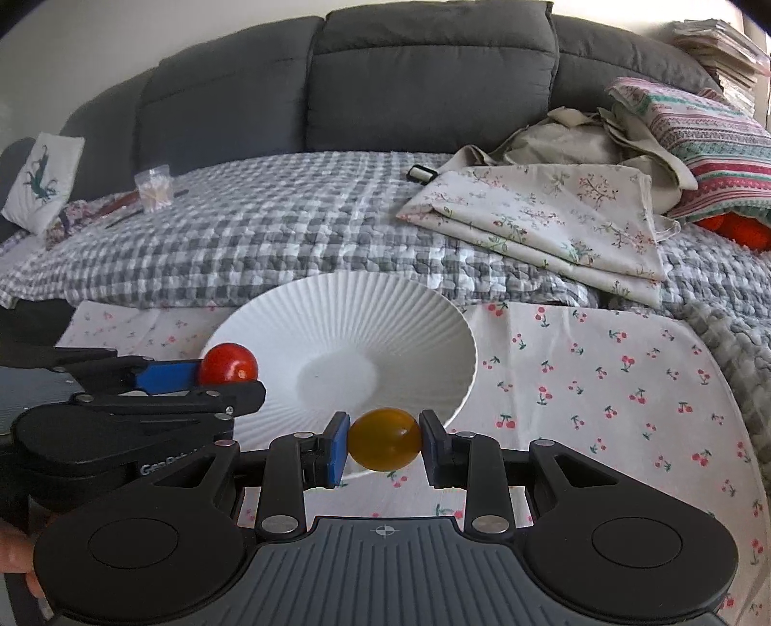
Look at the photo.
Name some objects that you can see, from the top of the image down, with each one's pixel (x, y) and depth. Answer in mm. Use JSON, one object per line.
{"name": "gray sofa", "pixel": [414, 76], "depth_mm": 636}
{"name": "beige fabric bag", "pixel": [566, 136], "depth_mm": 490}
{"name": "clear plastic cup", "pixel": [154, 187], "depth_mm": 515}
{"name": "folded floral cloth", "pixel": [592, 225], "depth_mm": 371}
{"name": "checkered blanket", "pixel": [241, 230], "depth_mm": 394}
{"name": "white plate", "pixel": [355, 343], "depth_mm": 310}

